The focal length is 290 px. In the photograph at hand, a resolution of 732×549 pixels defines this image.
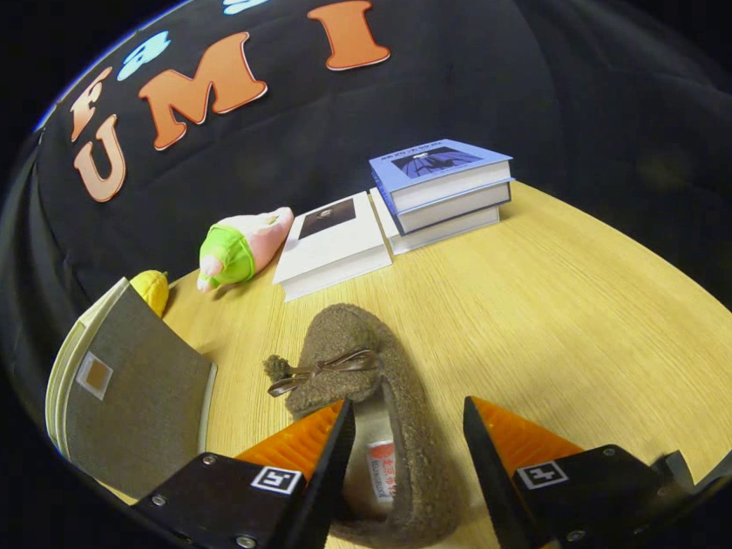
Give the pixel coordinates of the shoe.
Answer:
(372, 412)

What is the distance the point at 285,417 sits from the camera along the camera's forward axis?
23.0 centimetres

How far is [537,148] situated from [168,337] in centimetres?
89.6

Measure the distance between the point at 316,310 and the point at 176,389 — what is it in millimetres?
208

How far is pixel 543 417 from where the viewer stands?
14.8 cm

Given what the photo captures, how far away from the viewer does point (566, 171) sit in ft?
2.003

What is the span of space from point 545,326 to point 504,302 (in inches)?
2.01

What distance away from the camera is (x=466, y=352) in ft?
0.734

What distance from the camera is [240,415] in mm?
246

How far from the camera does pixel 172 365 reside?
0.244 m

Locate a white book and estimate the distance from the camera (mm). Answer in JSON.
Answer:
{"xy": [333, 242], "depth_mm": 414}

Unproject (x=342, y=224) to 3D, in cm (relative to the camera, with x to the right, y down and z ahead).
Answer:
(-3.9, -9.3, 46.0)

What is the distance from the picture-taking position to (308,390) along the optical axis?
0.518 feet

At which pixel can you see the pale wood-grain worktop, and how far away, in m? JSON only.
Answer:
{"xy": [581, 326], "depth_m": 0.194}

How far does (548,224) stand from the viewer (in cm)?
33.1

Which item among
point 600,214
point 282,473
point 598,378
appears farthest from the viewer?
point 600,214

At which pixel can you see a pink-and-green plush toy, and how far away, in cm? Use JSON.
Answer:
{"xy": [243, 247], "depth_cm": 45.0}

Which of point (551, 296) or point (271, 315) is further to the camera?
point (271, 315)

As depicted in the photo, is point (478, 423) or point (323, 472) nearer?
point (323, 472)

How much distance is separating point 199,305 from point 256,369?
0.296m

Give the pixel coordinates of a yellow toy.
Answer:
(151, 289)

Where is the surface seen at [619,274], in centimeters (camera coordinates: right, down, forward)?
(26.7, -0.3, 21.7)

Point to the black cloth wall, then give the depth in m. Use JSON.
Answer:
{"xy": [452, 91], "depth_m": 0.573}
